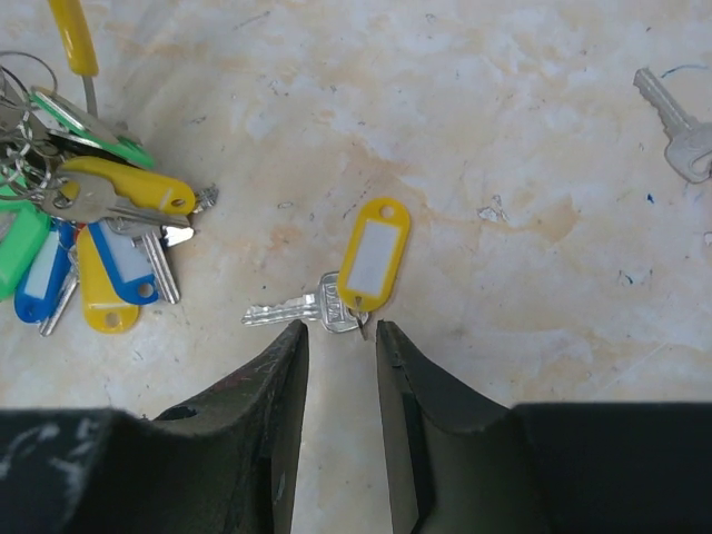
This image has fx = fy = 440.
If x increases rightward in the image, is the image x of the yellow tag near (372, 260) minus the image x of the yellow-tagged key near (149, 189) positive or negative?

positive

If a sideways scanning beam hits the yellow-tagged key near (149, 189) after the yellow tag near (372, 260), is it travelling toward the right or left?

left

